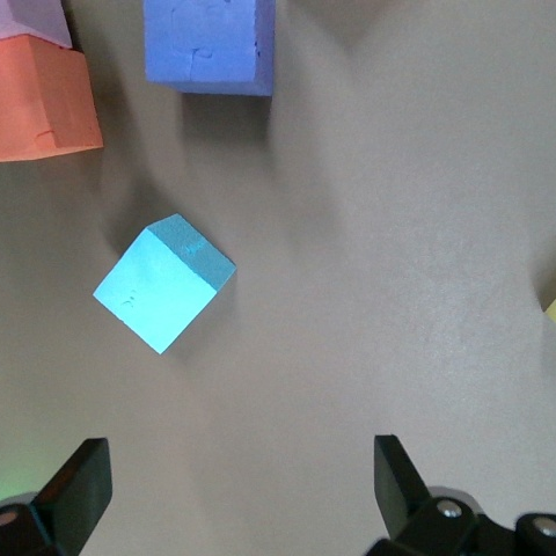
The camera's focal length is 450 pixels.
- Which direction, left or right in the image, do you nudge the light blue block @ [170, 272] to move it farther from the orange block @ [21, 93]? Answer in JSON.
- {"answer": "right"}
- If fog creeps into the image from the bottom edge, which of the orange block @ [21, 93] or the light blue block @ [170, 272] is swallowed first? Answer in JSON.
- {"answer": "the light blue block"}
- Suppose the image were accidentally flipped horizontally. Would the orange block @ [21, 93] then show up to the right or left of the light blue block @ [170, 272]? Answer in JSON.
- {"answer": "right"}
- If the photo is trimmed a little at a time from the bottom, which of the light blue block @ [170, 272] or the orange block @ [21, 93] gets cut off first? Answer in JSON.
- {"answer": "the light blue block"}
